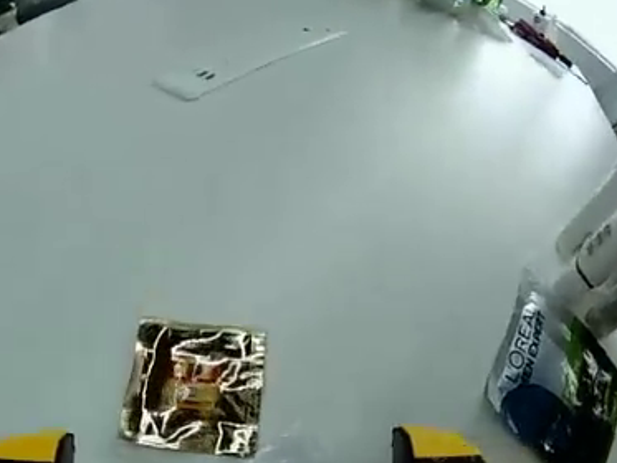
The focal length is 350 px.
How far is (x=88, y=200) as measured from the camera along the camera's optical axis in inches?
7.71

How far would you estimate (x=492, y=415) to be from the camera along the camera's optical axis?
0.520 ft

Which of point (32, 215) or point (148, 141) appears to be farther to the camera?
point (148, 141)

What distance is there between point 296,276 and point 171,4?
55.4 centimetres

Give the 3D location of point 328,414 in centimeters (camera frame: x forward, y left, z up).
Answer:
(14.7, -1.2, -8.4)

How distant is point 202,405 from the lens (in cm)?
13.7

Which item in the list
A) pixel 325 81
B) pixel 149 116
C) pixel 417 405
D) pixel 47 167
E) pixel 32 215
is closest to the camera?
pixel 417 405

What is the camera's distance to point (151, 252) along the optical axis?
0.181 m

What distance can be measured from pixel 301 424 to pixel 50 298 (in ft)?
0.494

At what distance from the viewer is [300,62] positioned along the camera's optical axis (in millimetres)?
355

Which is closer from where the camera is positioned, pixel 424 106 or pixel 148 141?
pixel 148 141

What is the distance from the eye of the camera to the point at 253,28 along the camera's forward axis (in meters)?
0.410

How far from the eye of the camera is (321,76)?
13.35 inches

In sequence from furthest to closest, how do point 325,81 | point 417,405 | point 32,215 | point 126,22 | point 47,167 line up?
point 126,22
point 325,81
point 47,167
point 32,215
point 417,405

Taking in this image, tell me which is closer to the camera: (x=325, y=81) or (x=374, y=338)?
(x=374, y=338)

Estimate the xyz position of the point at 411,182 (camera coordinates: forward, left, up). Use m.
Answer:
(0.257, -0.079, 0.038)

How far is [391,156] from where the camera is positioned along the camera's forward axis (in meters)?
0.272

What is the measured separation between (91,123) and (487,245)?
12.97 inches

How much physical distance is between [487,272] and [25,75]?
20.87 inches

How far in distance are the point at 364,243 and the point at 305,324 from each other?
2.60 inches

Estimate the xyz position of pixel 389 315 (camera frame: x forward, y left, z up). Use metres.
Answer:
(0.185, -0.046, -0.044)

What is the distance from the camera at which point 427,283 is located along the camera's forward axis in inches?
8.01

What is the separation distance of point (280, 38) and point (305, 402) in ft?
1.339
